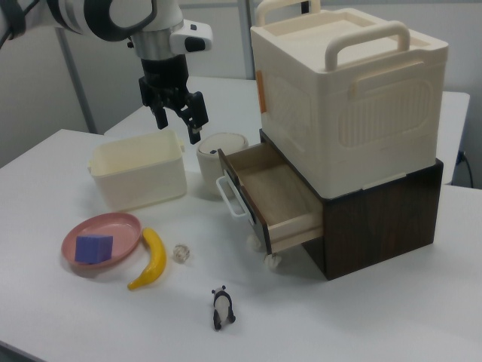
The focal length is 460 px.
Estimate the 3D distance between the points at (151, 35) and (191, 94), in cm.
12.0
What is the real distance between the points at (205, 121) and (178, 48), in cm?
13.5
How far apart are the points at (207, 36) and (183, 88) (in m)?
0.101
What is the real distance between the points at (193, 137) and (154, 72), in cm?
13.9
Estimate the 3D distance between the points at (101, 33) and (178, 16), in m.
0.140
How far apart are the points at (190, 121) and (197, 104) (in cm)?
4.1
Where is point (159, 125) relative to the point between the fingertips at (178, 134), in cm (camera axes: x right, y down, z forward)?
-4.0, -1.9, 1.3
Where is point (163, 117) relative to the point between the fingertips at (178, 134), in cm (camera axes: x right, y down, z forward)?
-3.1, -3.5, 1.4
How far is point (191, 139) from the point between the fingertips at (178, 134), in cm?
5.1
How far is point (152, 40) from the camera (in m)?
0.712
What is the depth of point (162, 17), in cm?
69.7
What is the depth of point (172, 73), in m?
0.758
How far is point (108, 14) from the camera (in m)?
0.613
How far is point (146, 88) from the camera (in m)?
0.842
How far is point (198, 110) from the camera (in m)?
0.786
